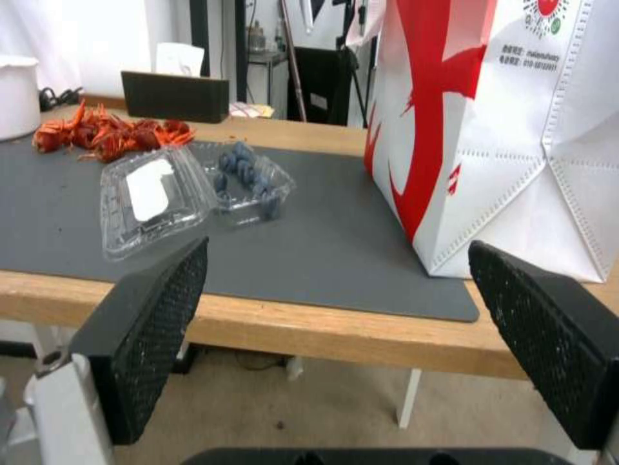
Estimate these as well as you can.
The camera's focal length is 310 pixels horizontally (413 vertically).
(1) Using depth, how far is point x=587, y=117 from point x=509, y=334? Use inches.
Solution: 10.8 inches
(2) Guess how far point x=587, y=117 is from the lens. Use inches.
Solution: 10.8 inches
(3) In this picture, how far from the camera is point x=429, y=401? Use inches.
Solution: 47.0 inches
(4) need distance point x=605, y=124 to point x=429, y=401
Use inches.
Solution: 42.8 inches
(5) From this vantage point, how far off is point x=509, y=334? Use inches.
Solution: 3.9 inches
